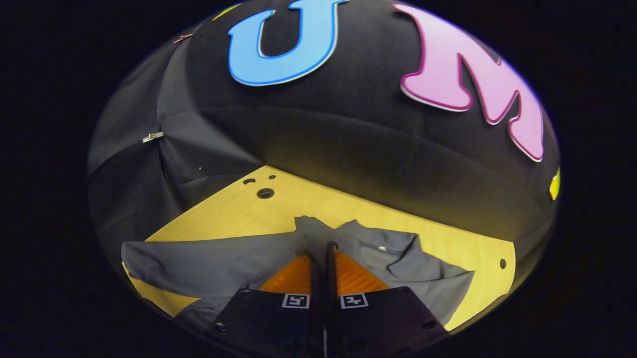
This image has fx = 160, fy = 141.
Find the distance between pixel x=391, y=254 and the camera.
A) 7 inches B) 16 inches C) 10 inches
C
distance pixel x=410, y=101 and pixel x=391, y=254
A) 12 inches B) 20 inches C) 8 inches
A
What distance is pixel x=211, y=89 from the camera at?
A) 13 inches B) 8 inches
A
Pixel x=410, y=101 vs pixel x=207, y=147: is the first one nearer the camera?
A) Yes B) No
A
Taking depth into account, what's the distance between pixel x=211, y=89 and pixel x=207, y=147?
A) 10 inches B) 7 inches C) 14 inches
A
